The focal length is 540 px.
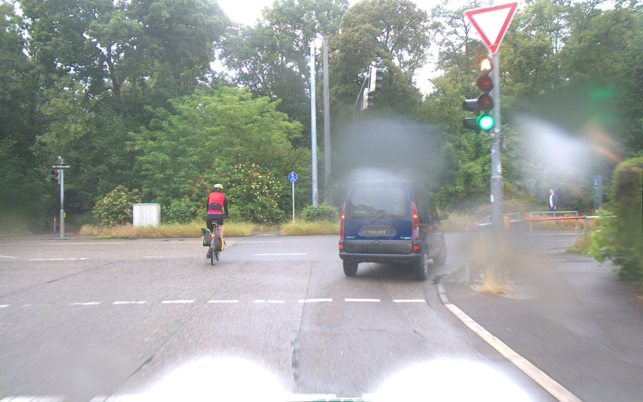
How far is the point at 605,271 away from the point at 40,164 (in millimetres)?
35177

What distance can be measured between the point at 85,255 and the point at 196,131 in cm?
1569

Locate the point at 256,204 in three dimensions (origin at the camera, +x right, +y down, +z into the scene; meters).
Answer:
(-3.90, 0.36, 30.14)

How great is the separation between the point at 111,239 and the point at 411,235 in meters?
16.3

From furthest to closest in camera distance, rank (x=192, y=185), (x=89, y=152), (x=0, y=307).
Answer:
(x=89, y=152) > (x=192, y=185) > (x=0, y=307)

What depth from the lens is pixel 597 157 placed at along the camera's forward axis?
109ft

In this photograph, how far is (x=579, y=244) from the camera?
14.2 m

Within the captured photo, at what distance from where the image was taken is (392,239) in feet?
31.8

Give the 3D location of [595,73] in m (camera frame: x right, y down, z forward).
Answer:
(15.22, -6.70, 30.55)

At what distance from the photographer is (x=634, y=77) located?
36.8 metres

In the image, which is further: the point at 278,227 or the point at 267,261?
the point at 278,227

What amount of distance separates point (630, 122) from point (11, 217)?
39952 millimetres

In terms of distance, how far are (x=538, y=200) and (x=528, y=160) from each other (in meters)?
2.34

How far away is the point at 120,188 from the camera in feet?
101

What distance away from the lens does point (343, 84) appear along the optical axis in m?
34.4

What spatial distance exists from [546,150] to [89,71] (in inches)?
1100

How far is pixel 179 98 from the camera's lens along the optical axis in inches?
1324

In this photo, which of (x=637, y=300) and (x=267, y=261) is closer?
(x=637, y=300)

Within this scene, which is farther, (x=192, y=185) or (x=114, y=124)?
(x=114, y=124)

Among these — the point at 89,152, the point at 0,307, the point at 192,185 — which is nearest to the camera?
the point at 0,307

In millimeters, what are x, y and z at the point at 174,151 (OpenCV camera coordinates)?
(-8592, -2477, 30454)

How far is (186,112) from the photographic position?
98.3 ft

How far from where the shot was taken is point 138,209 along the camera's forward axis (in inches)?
975
